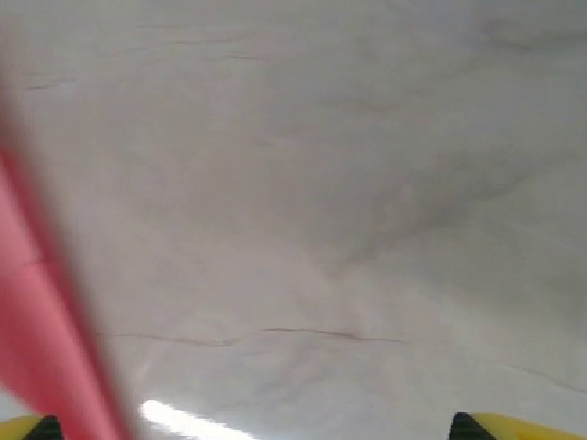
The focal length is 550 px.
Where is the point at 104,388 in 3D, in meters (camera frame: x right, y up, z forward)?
(-0.062, -0.055, 0.171)

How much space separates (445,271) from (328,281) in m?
0.030

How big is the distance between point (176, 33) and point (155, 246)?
6.3 centimetres

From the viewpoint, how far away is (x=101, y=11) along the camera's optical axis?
0.165 meters

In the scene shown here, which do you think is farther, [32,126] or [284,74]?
[32,126]

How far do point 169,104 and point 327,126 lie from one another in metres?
0.048

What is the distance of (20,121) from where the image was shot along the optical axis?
17.6 centimetres

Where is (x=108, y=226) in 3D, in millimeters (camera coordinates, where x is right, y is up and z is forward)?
(-59, -2, 168)

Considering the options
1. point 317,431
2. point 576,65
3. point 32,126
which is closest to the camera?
point 576,65

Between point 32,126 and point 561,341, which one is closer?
point 561,341

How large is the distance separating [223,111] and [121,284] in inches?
2.48

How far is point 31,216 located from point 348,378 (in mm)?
116

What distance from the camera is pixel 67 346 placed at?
17.4 centimetres

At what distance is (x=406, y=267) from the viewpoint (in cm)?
14.3

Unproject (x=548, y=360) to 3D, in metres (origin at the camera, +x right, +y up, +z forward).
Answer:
(0.061, -0.034, 0.135)

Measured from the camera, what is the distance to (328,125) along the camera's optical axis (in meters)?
0.147

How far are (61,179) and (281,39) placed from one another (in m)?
0.084

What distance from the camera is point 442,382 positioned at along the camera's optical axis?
0.142 m

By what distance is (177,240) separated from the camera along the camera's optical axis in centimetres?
16.1

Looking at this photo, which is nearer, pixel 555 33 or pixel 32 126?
pixel 555 33

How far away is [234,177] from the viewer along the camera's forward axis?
0.155 metres

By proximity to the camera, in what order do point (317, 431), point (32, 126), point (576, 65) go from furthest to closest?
point (32, 126) > point (317, 431) > point (576, 65)

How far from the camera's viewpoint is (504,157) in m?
0.136
